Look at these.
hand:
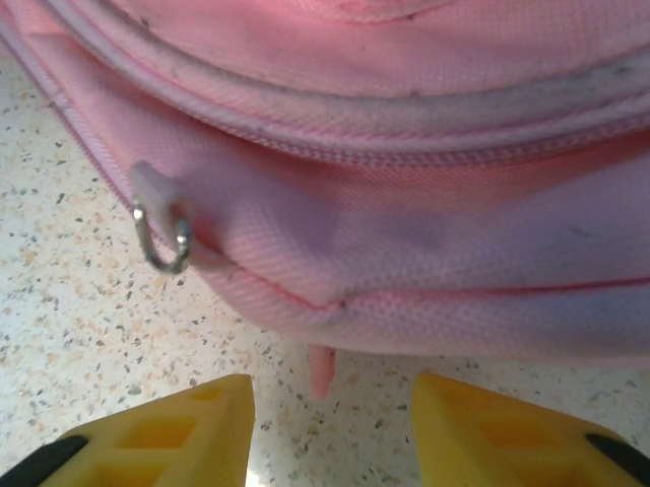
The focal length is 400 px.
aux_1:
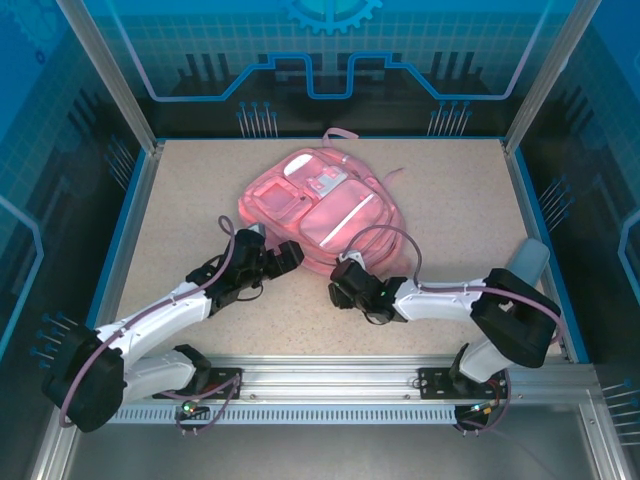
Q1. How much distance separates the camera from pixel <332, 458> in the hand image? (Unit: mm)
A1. 114 millimetres

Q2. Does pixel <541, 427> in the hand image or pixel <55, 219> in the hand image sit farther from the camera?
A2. pixel <55, 219> in the hand image

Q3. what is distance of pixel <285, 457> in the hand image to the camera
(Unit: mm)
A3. 116 millimetres

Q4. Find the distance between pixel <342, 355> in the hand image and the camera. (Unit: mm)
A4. 119 millimetres

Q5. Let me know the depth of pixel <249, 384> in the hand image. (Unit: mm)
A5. 88 millimetres

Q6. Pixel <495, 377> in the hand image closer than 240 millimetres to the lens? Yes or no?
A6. yes

